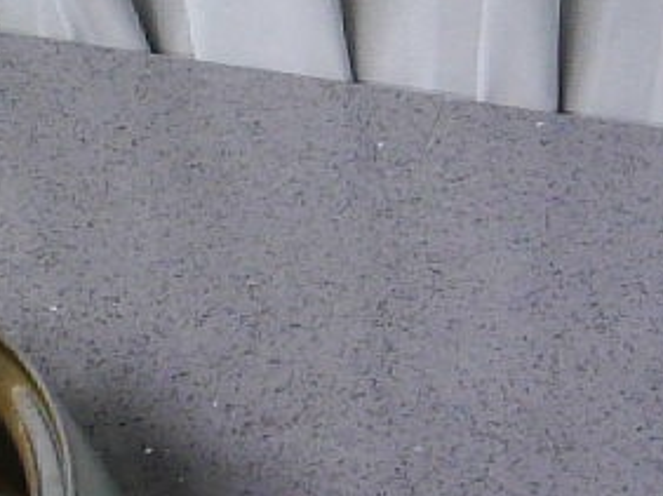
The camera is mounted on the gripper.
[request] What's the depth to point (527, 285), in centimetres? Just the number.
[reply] 59.1
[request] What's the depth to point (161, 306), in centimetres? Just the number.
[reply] 60.5
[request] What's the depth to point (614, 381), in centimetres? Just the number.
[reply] 54.3
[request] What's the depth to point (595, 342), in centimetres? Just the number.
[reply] 56.0
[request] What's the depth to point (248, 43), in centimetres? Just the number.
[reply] 71.1
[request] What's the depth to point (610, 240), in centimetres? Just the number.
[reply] 60.5
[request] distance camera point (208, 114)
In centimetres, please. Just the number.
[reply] 70.5
